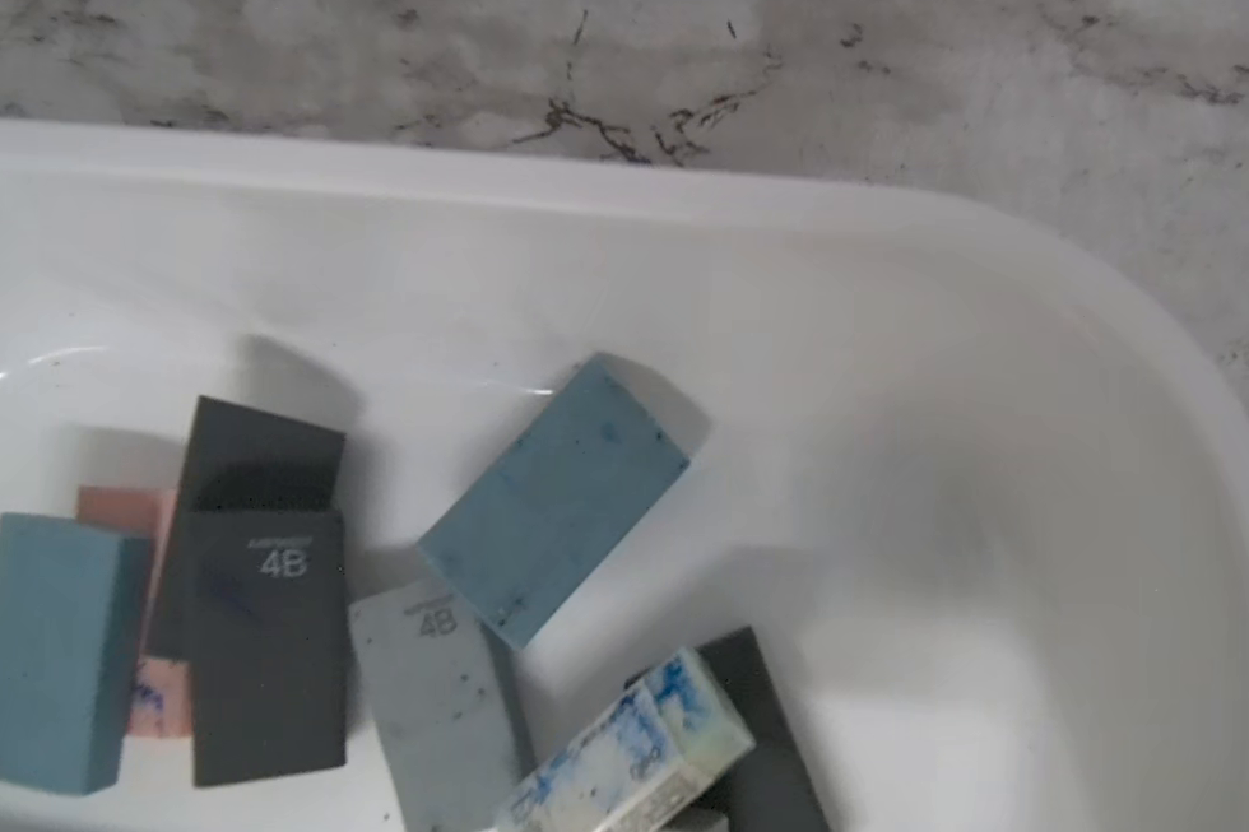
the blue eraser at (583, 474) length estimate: 0.044 m
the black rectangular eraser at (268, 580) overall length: 0.044 m
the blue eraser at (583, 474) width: 0.024 m
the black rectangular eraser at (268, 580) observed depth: 0.151 m
